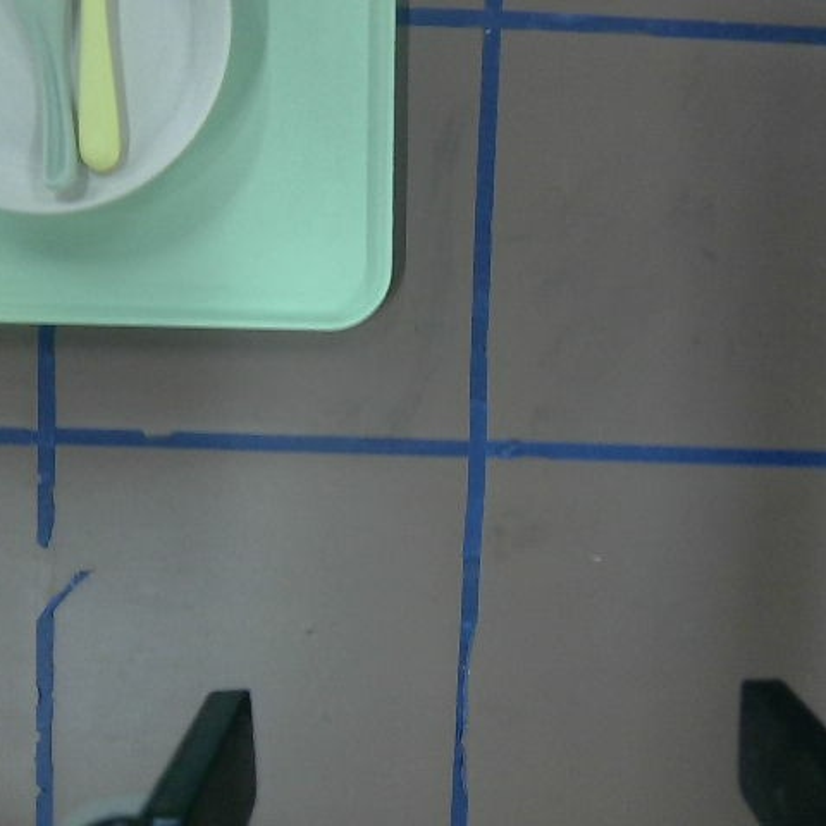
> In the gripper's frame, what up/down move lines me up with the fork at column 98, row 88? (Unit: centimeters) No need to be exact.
up by 20 centimeters
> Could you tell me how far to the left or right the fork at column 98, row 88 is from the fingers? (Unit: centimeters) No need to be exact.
left by 19 centimeters
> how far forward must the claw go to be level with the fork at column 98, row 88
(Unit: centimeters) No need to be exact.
29 centimeters
